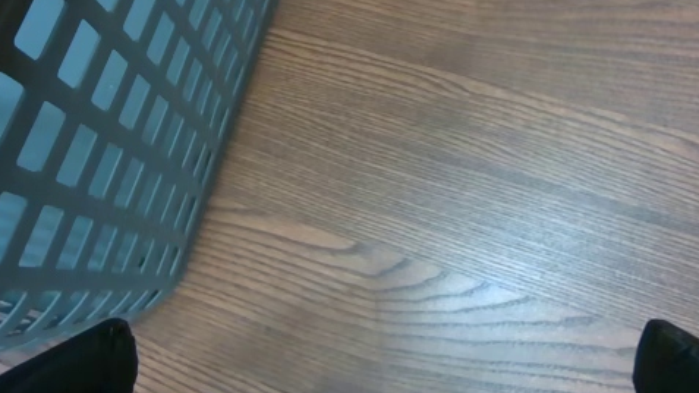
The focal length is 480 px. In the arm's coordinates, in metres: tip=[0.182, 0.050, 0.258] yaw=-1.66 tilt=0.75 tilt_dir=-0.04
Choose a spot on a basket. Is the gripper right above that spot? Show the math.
Basket: pixel (90, 16)
Going straight down, the gripper lands at: (390, 330)
Offset right in the picture ≈ -0.116 m
Offset up in the picture ≈ 0.117 m
Picture right, in the arm's axes = (cos(yaw), sin(yaw)) = (cos(-1.66), sin(-1.66)) = (-0.089, -0.996)
Picture up, in the arm's axes = (-sin(yaw), cos(yaw)) = (0.996, -0.089)
Move = offset right × picture right + offset up × picture up = -0.116 × (-0.089, -0.996) + 0.117 × (0.996, -0.089) = (0.127, 0.105) m
Target = tip + move = (0.182, 0.050) + (0.127, 0.105) = (0.309, 0.155) m
Distance to move = √(0.127² + 0.105²) = 0.165 m
Lined up (within 0.02 m)? 0.165 ≥ 0.02, so no
